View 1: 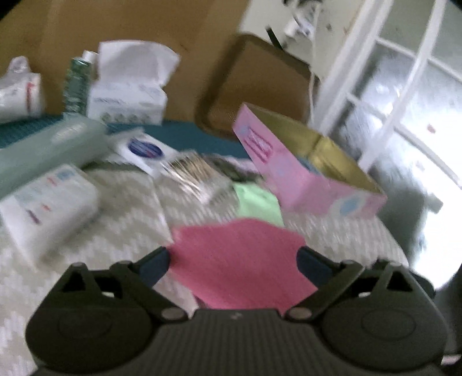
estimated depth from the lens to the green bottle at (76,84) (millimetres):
243
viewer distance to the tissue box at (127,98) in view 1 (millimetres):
308
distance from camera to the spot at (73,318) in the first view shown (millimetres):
46
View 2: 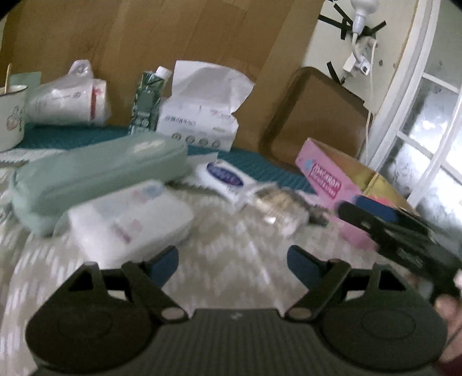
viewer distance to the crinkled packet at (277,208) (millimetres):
256
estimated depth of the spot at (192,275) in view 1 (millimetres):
140
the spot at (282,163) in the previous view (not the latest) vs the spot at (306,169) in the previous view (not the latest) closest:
spot at (306,169) in the previous view (not the latest)
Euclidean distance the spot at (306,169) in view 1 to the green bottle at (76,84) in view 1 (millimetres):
388
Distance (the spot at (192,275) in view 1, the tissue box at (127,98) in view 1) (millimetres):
322
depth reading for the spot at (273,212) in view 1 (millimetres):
279
